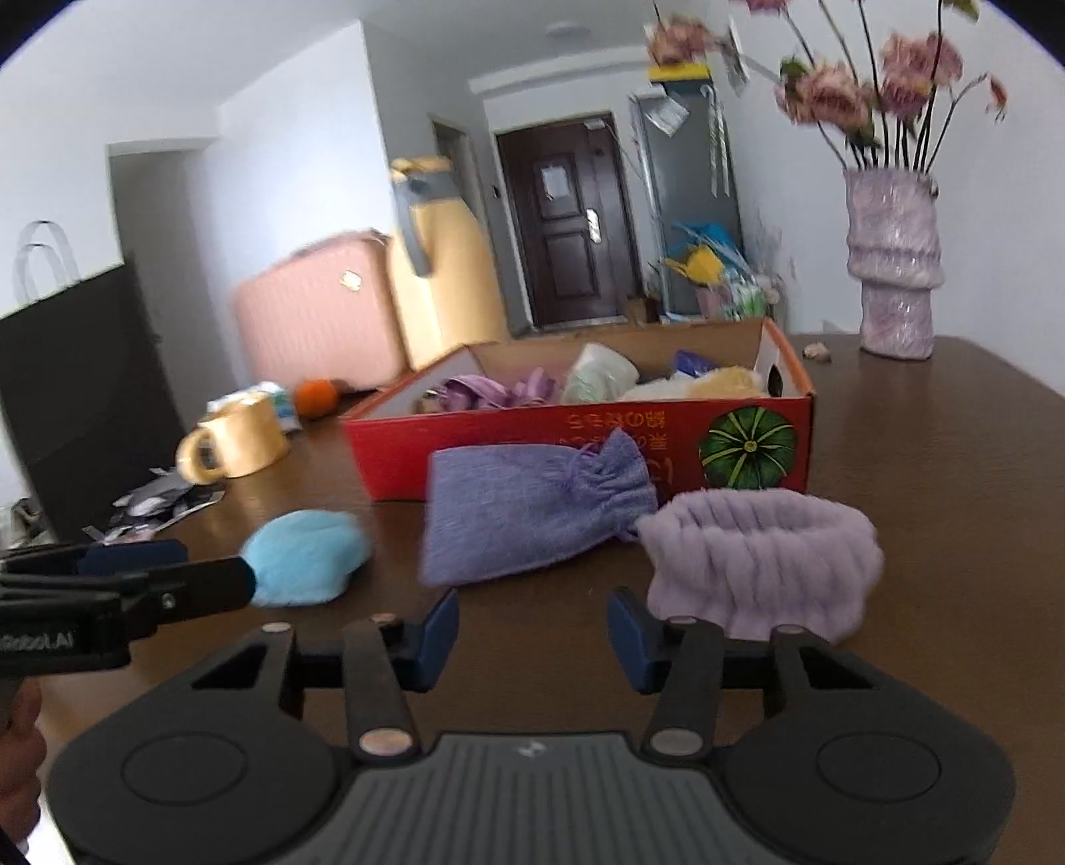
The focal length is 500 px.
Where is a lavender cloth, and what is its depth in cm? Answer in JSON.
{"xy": [508, 509], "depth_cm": 26.6}
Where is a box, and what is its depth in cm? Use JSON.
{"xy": [682, 436], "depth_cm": 27.8}
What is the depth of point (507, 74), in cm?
348.6
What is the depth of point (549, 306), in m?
4.87
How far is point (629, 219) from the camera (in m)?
4.24
